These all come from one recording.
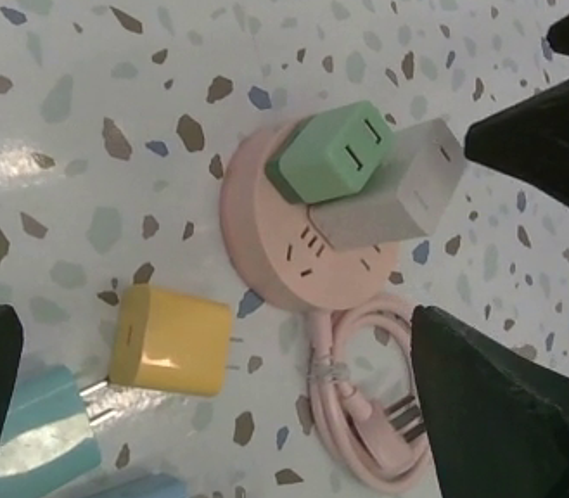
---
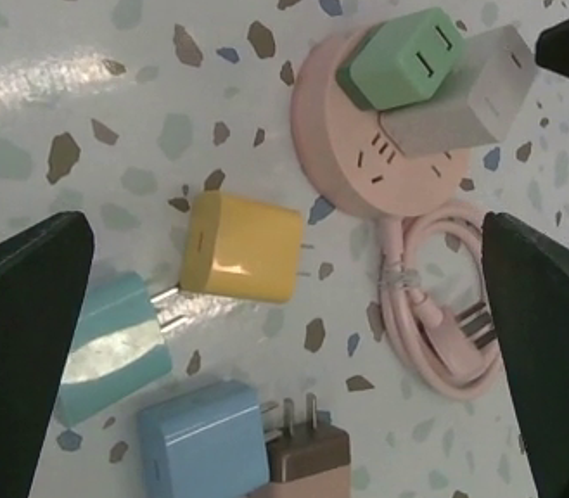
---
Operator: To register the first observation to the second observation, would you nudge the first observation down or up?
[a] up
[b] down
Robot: [a] up
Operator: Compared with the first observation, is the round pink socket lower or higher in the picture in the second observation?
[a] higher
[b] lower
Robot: [a] higher
